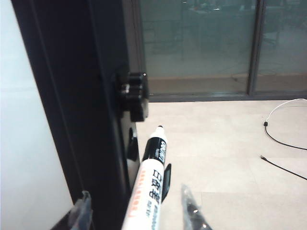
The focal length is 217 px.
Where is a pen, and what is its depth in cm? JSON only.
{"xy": [149, 187], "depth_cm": 10.6}
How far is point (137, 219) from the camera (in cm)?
9.2
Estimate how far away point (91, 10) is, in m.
0.068
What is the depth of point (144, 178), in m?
0.112
